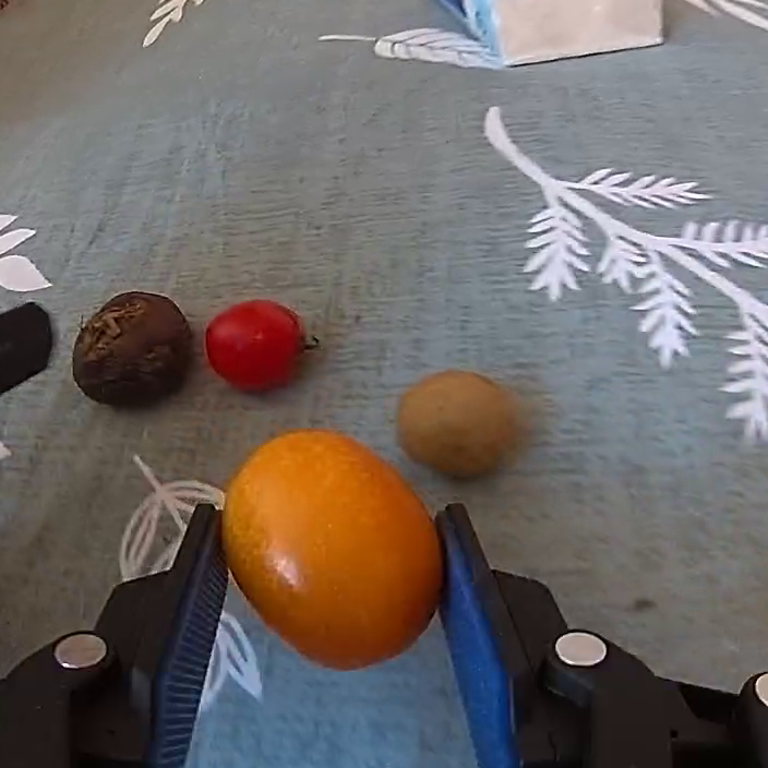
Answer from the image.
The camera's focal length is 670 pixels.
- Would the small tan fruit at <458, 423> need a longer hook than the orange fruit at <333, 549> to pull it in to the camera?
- Yes
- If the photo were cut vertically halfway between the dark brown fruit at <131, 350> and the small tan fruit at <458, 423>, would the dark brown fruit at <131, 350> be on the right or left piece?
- Left
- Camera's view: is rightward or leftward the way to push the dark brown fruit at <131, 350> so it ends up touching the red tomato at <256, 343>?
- Rightward
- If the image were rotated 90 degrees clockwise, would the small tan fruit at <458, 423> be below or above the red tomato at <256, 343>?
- Below
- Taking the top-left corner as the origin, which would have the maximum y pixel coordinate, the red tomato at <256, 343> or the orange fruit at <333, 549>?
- The orange fruit
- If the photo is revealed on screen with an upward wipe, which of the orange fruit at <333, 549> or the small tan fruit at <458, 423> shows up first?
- The orange fruit
